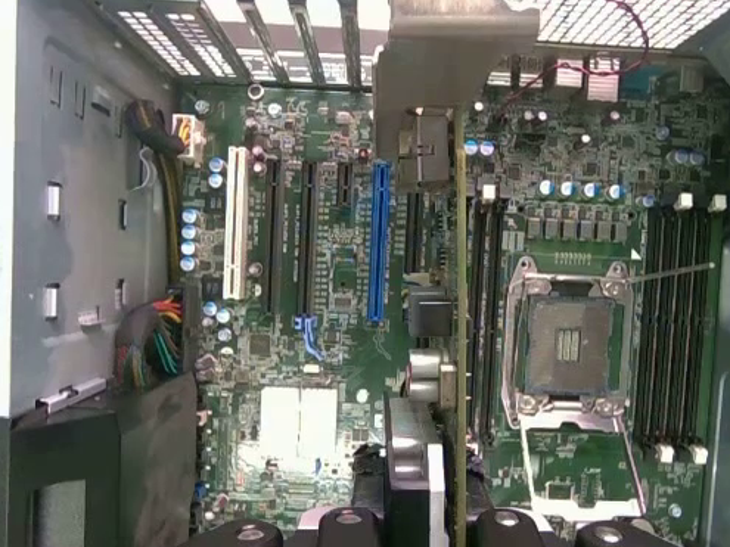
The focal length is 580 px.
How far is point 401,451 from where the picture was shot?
0.393 ft

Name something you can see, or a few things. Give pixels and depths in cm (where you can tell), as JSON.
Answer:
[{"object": "motherboard", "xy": [338, 291], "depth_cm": 34.1}, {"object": "gpu", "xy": [459, 305]}]

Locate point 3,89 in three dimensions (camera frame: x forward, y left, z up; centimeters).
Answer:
(20.0, 12.1, 6.2)

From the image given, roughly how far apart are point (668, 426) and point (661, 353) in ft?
0.148

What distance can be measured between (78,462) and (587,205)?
28.9 centimetres

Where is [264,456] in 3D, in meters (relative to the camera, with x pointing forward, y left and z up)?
(0.341, 0.059, -0.108)

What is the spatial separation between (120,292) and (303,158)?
4.95 inches

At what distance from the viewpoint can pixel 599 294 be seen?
0.338m

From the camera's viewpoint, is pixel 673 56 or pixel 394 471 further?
pixel 673 56

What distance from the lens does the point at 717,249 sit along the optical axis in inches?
13.31

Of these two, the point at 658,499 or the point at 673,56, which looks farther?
the point at 658,499

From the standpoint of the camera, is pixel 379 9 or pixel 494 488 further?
pixel 494 488

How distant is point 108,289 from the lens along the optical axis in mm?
272

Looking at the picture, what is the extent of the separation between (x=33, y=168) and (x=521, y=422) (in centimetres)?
26.9

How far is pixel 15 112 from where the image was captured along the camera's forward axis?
201 mm

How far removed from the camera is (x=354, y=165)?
341 mm

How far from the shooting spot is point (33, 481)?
204mm

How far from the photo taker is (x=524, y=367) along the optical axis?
1.112 feet
